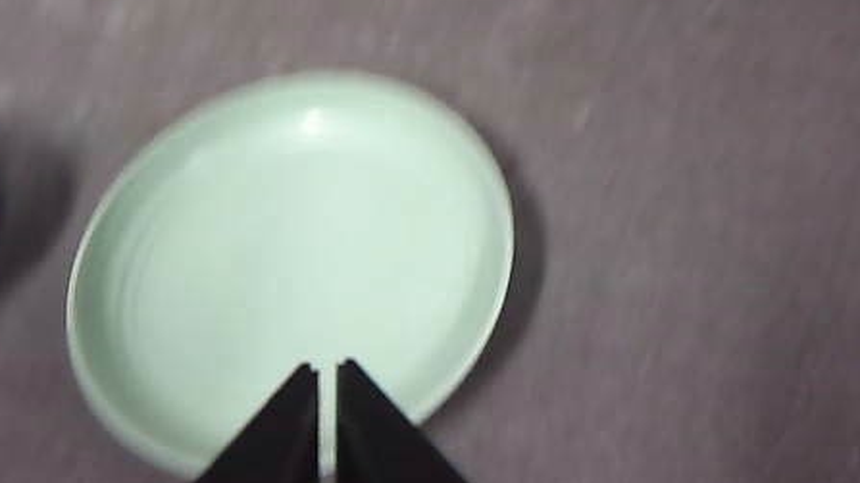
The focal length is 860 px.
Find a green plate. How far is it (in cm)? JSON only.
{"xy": [318, 218], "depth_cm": 41.5}
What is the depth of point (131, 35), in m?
0.53
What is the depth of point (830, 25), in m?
0.41
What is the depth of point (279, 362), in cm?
37.5
